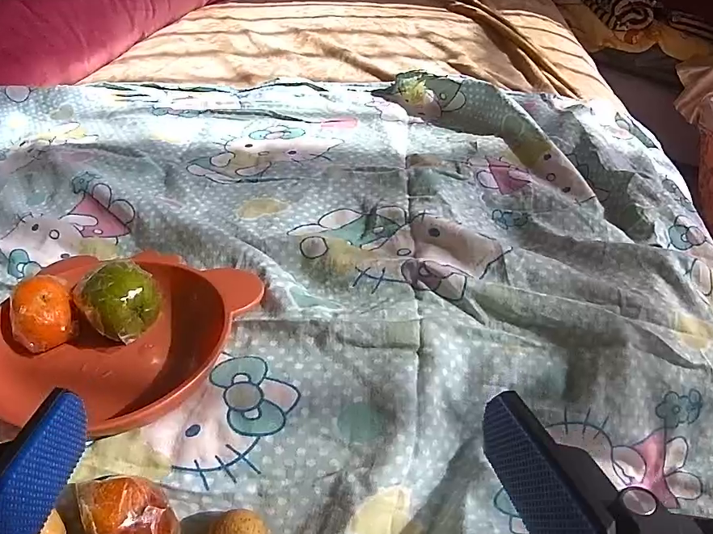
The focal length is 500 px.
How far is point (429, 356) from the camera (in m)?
0.22
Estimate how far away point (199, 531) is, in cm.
18.4
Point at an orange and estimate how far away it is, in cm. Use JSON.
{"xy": [40, 300], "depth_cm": 25.5}
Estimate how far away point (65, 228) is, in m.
0.33
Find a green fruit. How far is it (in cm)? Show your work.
Position in the image: (120, 300)
Edges: (92, 326), (147, 271)
Size in the image = sqrt((147 - 92)^2 + (326 - 271)^2) = 78 px
Physical size: about 4.2 cm
Distance = focal length * physical size / size in the image = 500 * 4.2 / 78 = 26.9 cm
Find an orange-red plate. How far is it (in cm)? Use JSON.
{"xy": [129, 384], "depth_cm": 23.7}
